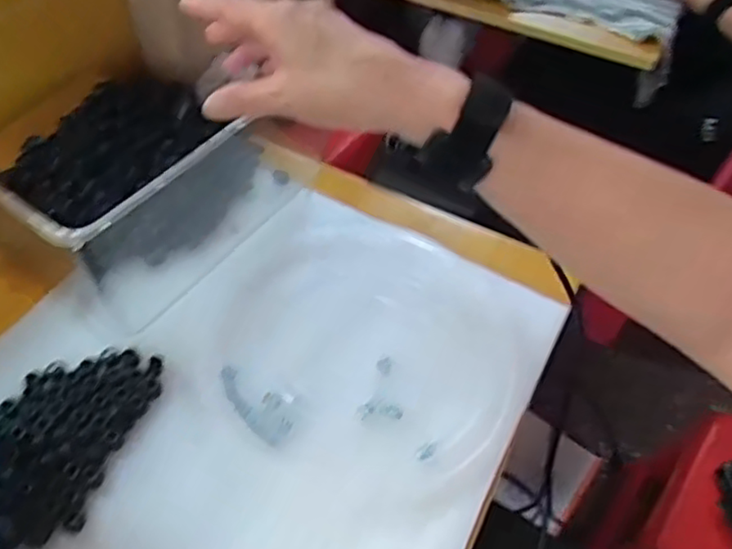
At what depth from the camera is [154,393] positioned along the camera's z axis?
494 mm

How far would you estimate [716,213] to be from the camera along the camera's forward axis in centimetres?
37.5

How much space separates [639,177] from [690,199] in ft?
0.097

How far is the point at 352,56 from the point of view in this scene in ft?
1.206

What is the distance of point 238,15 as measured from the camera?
38.1 centimetres

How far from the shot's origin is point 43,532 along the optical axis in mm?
429

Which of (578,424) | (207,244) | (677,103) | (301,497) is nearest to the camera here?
(301,497)

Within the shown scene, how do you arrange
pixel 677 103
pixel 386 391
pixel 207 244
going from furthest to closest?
pixel 677 103, pixel 207 244, pixel 386 391

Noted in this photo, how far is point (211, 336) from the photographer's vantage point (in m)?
0.528

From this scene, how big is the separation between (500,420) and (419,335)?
9.1cm

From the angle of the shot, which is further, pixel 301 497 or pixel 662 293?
pixel 301 497

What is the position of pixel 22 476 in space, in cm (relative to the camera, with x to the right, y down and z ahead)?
(-24.1, 14.1, 44.7)

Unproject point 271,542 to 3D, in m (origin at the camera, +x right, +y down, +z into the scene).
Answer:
(-0.064, 0.176, 0.439)

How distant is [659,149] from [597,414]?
1.455 ft

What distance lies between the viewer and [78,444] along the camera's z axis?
46.3cm

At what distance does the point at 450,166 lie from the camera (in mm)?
380

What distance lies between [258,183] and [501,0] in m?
0.414

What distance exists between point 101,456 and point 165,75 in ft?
1.605

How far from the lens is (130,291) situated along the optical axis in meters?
0.551

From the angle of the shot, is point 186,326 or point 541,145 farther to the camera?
point 186,326

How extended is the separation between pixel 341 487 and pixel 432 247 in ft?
0.771

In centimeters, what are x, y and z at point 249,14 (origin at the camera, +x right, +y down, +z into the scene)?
(-7.0, -15.7, 37.7)

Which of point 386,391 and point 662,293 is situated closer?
point 662,293
